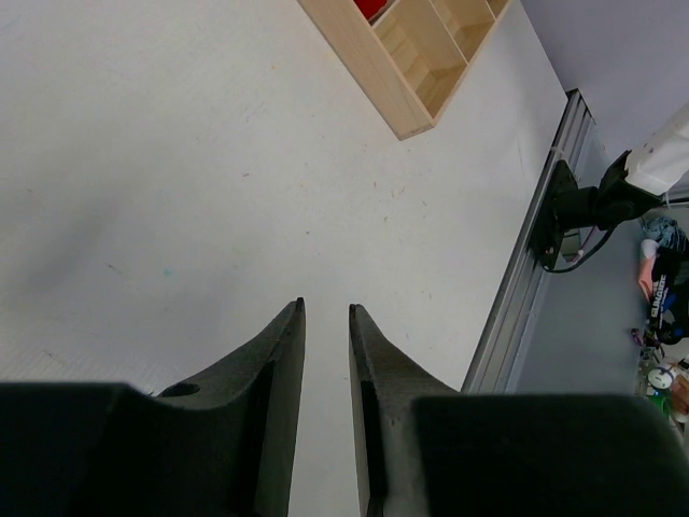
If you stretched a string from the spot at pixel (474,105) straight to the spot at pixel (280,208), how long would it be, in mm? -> Approx. 360 mm.
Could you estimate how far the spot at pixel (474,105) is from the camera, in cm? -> Approx. 58.2 cm.
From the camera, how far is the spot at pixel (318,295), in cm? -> Approx. 39.0 cm.
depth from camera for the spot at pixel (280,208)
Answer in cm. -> Approx. 37.2 cm.
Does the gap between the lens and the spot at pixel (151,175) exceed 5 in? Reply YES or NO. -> YES.
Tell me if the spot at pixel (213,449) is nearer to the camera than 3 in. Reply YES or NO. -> YES.
